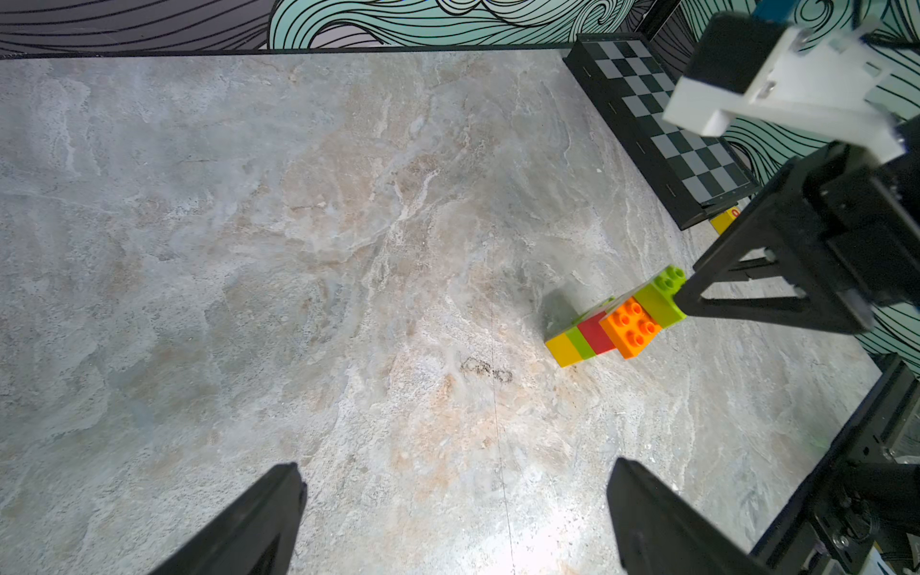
> Is the target, the lime green lego brick at (x=656, y=294), left or right of where the fingers are?
Right
> How much farther forward along the gripper's axis is the lime green lego brick at (x=656, y=294) than the fingertips (cm)?
Around 16.5 centimeters
